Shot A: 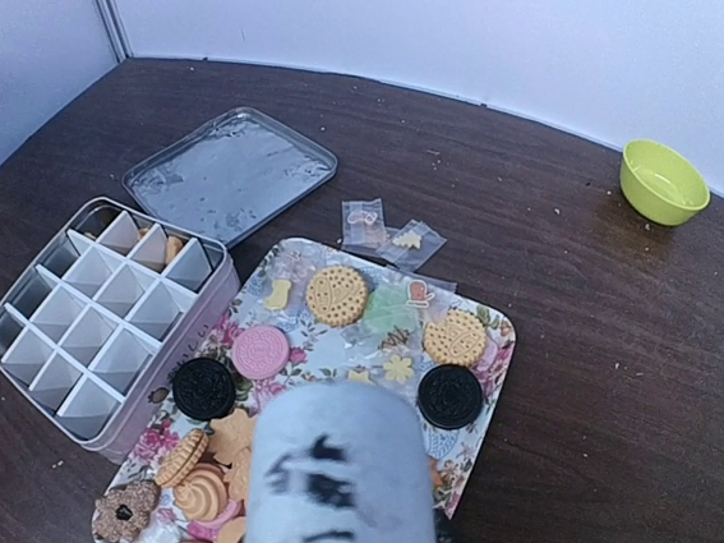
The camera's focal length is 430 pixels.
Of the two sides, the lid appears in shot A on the left.
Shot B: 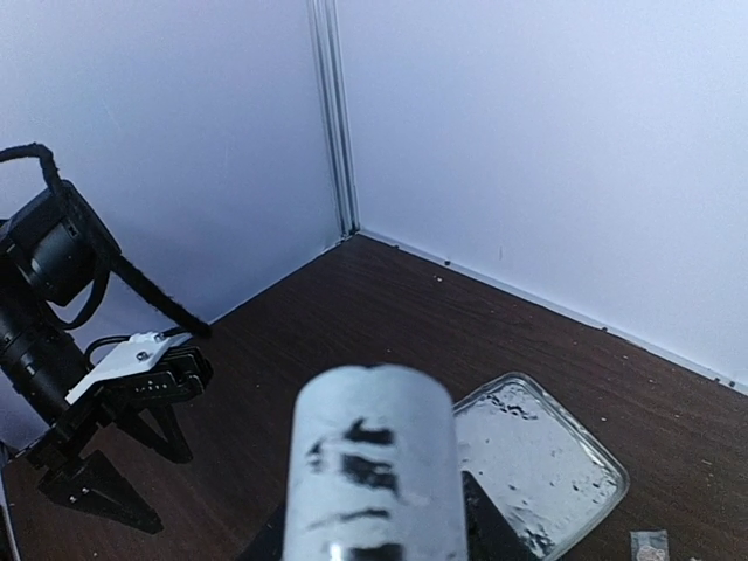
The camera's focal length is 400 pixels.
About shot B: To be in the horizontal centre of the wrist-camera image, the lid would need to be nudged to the left.
